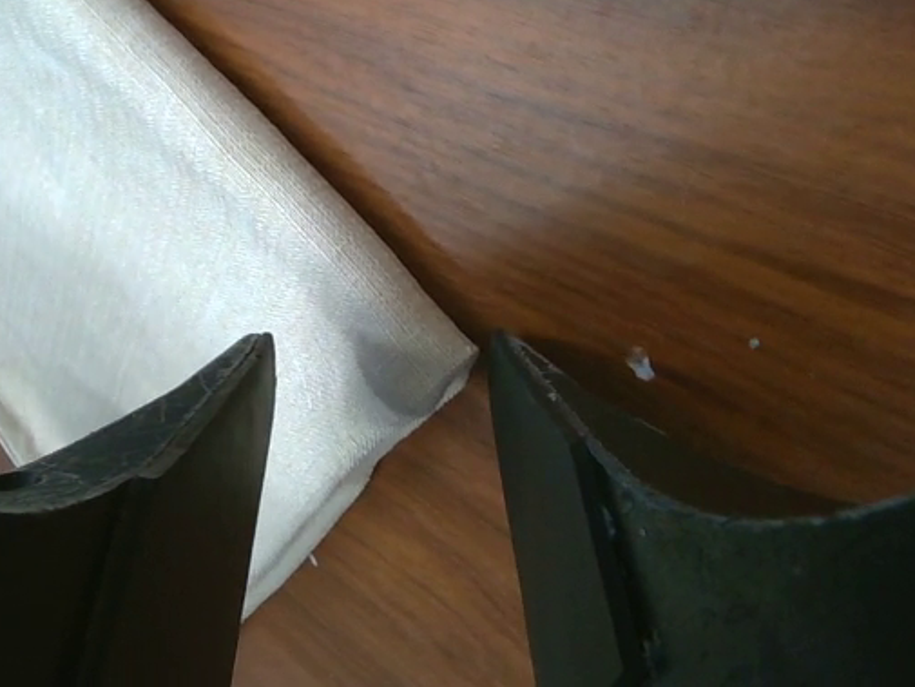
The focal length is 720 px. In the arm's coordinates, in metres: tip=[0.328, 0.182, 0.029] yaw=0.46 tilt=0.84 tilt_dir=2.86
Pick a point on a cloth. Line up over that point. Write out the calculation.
Cloth: at (104, 220)
Going straight down, the gripper lands at: (399, 338)
Error right in the picture ≈ -0.128 m
Error up in the picture ≈ 0.001 m
Picture right, in the arm's axes = (cos(yaw), sin(yaw)) = (cos(0.46), sin(0.46)) = (0.896, 0.444)
Picture up, in the arm's axes = (-sin(yaw), cos(yaw)) = (-0.444, 0.896)
Move = error right · picture right + error up · picture up = -0.128 · (0.896, 0.444) + 0.001 · (-0.444, 0.896) = (-0.115, -0.056) m
New position = tip + move = (0.328, 0.182) + (-0.115, -0.056) = (0.213, 0.126) m
Length of the move = √((-0.115)² + (-0.056)²) = 0.128 m
Lined up before the move (within 0.02 m)? 0.128 ≥ 0.02, so no
